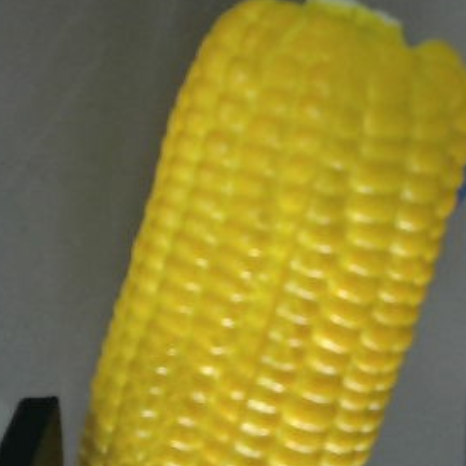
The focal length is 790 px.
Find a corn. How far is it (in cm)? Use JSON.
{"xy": [313, 159], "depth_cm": 11.7}
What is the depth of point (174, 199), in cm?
12.9
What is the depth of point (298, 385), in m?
0.122
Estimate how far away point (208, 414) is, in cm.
12.4
